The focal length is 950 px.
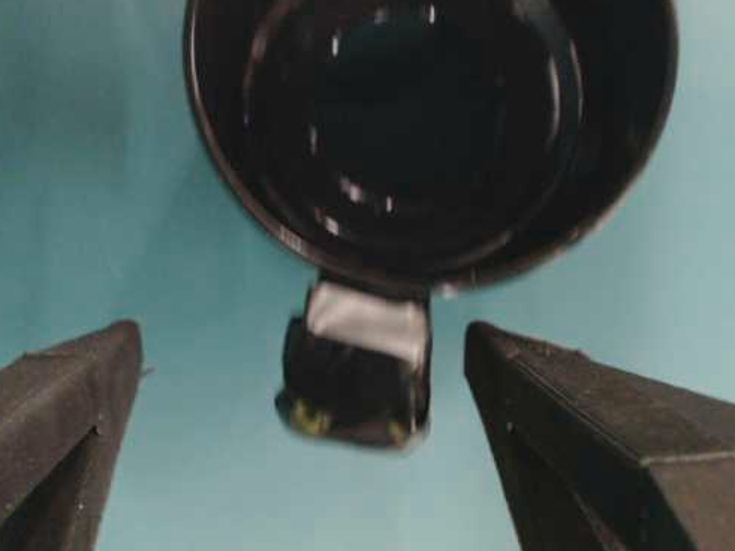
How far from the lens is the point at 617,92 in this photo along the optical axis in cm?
15.2

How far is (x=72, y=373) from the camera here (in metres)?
0.13

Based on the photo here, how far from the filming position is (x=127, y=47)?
20.1 centimetres

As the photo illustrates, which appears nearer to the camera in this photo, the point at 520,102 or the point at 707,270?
the point at 520,102

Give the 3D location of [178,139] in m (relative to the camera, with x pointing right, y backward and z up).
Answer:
(-0.040, -0.201, 0.029)

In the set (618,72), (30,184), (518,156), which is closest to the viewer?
(618,72)

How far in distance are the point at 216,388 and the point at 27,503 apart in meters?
0.07

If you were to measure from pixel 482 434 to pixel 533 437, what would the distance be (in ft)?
0.22

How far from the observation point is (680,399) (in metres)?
0.12

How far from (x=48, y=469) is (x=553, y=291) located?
4.62 inches

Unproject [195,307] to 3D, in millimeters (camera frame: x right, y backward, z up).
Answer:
(-36, -200, -7)

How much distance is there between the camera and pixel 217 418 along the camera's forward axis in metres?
0.20

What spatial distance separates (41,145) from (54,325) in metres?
0.04

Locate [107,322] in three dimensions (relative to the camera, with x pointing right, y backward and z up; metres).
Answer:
(-0.055, -0.199, -0.010)

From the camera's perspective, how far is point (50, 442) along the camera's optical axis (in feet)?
0.38

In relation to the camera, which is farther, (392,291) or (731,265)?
(731,265)

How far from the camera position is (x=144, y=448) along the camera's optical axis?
198 mm

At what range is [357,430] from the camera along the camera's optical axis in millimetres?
136

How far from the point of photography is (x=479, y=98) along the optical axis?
177 millimetres

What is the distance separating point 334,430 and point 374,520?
0.07 m

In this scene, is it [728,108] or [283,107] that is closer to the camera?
[283,107]

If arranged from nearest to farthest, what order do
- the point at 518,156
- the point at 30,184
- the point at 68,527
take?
the point at 68,527 < the point at 518,156 < the point at 30,184

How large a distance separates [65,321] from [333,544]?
7.4 centimetres
